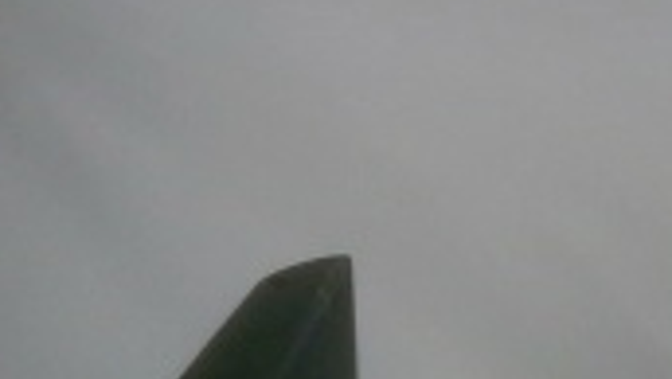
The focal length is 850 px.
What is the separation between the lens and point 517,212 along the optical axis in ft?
0.85

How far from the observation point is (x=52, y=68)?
1.087 feet

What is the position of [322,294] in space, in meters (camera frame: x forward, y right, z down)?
(0.091, -0.001, 0.011)

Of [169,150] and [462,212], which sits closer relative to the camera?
[462,212]

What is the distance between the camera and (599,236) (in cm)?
25.1

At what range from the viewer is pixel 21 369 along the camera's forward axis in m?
0.27

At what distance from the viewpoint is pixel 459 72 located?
0.974 ft

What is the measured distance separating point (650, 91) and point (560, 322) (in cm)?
9.3

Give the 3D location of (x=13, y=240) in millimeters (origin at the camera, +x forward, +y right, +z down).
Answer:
(292, -99, 17)

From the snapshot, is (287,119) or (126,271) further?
(287,119)

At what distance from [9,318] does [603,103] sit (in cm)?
19.8

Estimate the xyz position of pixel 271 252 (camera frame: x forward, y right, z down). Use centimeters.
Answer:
(27.1, -1.8, 2.0)

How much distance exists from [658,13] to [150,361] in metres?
0.21

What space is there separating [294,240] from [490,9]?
0.373 feet

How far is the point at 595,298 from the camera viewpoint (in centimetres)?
23.9

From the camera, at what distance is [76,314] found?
0.27 meters

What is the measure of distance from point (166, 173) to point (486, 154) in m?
0.10

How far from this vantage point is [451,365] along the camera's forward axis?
0.24 m

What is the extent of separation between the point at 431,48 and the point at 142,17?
0.11m

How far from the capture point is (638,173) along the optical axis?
0.26m
